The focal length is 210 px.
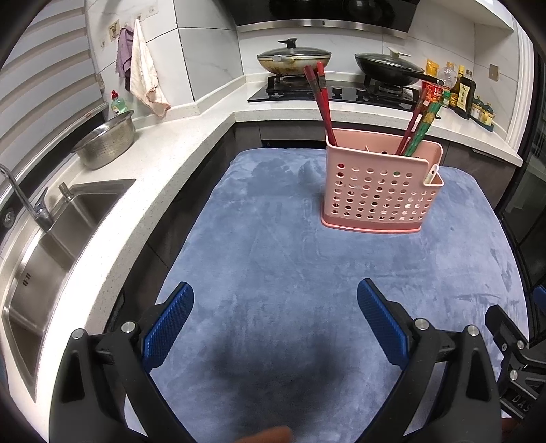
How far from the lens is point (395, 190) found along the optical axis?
0.253 m

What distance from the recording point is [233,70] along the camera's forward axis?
0.874m

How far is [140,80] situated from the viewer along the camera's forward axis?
50.5 cm

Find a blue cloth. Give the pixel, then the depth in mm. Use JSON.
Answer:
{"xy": [273, 258], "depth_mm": 311}

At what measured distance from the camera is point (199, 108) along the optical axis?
25.42 inches

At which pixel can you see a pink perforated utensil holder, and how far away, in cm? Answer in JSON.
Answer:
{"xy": [379, 191], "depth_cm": 26.2}

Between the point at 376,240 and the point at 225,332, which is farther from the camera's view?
the point at 376,240

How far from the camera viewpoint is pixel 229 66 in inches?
32.31

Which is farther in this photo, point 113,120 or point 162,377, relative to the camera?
point 113,120

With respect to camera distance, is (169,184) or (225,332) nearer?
(225,332)

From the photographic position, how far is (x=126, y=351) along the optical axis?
4.7cm

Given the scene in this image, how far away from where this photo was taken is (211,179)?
560 mm

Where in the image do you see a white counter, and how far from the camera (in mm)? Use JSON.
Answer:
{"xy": [143, 191], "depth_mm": 368}

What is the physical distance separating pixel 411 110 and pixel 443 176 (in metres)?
0.362

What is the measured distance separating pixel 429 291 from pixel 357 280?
4.79 inches

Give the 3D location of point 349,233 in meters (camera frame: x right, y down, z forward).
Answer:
(0.123, 0.020, 0.327)

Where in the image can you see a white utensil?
(431, 173)

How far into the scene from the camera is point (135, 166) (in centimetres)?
45.6

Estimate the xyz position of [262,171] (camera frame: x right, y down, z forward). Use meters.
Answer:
(-0.025, -0.110, 0.460)

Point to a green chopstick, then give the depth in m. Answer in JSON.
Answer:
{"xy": [421, 125], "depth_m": 0.222}

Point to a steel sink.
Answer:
(51, 238)

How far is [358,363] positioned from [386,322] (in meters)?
0.190

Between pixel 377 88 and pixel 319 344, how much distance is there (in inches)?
37.61
